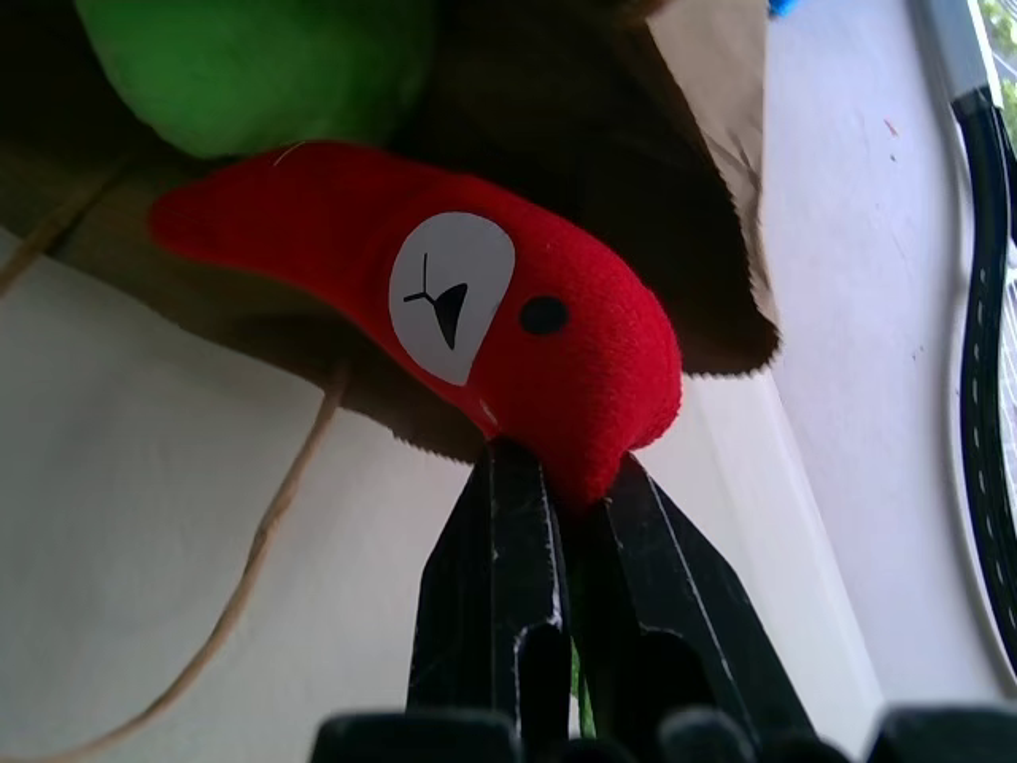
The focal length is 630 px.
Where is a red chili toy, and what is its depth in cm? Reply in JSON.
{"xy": [479, 304], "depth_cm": 9.4}
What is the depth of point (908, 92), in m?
0.42
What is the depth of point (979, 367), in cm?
36.5
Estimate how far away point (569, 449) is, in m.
0.08
